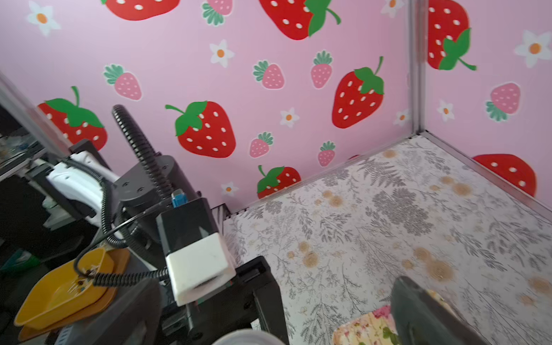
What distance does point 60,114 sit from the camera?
2.004 feet

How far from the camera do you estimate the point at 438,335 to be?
7.3 cm

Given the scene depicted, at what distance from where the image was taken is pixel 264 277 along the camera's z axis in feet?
0.66

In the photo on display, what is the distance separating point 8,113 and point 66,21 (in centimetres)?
37.2

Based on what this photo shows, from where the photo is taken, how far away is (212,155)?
0.75 m

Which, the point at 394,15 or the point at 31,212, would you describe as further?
the point at 31,212

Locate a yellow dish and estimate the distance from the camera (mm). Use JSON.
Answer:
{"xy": [55, 295], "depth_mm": 792}

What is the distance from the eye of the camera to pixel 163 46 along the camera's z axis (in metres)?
0.57

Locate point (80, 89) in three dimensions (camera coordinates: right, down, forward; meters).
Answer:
(-0.500, -0.198, 0.587)

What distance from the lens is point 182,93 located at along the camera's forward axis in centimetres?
63.5

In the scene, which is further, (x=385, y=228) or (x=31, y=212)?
(x=31, y=212)

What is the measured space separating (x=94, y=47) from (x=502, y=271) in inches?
38.06

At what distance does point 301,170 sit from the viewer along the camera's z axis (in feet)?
2.80

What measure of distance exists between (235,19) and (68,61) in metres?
0.41

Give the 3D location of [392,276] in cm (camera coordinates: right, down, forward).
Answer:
(24.3, 20.1, 51.0)

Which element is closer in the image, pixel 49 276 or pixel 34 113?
pixel 34 113

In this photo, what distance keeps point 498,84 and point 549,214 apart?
27.2 cm

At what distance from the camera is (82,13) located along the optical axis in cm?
50.6
